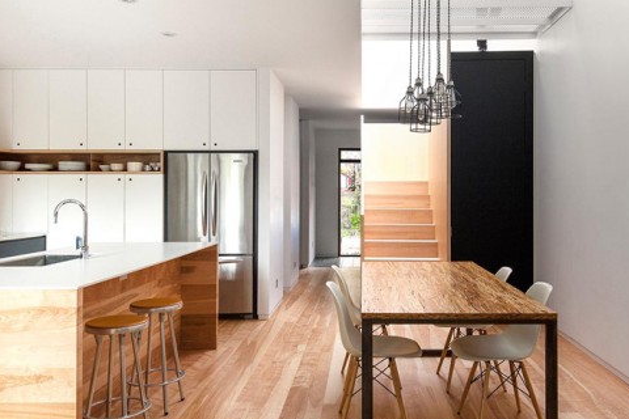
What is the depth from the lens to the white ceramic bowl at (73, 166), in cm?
622.7
